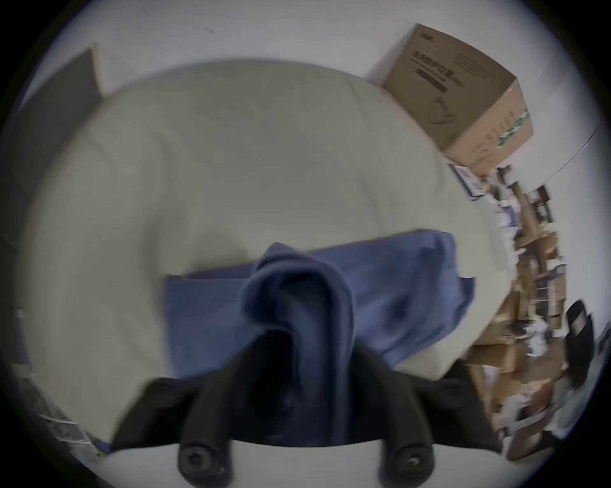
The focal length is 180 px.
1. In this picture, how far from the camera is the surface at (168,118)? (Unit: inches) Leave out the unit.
9.3
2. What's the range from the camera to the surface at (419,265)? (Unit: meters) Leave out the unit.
0.252
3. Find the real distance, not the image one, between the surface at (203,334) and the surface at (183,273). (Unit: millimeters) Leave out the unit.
68
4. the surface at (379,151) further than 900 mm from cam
no
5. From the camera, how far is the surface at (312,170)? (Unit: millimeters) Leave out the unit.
267
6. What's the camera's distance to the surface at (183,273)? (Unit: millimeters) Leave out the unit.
164
